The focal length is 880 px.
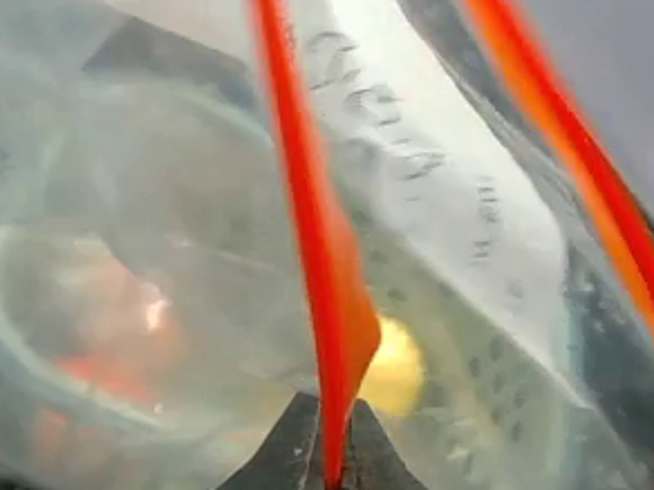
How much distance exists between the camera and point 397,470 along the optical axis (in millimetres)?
103

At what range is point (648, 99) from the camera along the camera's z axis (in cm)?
88.4

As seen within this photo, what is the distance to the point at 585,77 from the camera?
0.937 meters

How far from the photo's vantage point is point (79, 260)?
7.86 inches

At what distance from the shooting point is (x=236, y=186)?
0.177 m

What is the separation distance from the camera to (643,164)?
35.55 inches

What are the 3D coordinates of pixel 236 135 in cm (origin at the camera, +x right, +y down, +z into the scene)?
(-1.8, -2.1, 17.5)

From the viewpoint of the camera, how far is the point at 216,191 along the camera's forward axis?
0.180m

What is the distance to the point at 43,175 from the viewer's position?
0.200 m

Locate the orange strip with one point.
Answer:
(328, 291)
